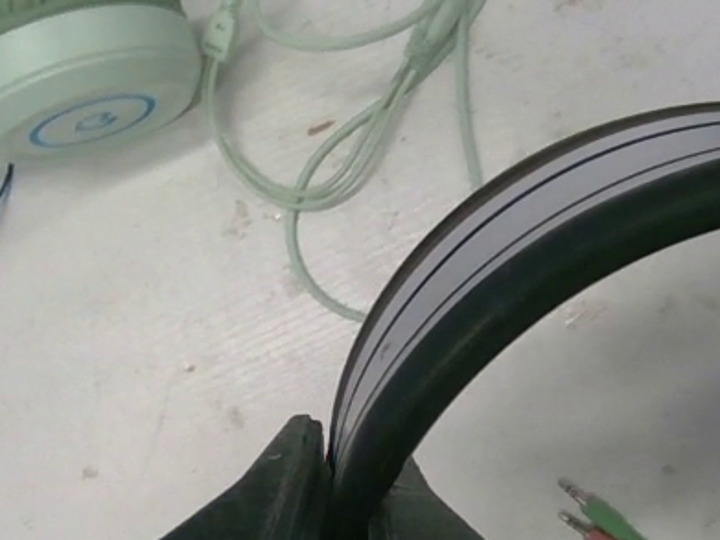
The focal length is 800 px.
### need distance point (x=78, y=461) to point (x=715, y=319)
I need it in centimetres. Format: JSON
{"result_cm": 29}

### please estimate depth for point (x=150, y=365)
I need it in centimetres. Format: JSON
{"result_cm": 37}

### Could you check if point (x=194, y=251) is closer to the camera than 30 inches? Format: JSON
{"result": true}

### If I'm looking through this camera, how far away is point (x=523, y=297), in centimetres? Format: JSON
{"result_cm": 9}

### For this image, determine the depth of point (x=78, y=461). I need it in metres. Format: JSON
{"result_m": 0.38}

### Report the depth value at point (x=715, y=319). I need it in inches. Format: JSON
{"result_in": 13}

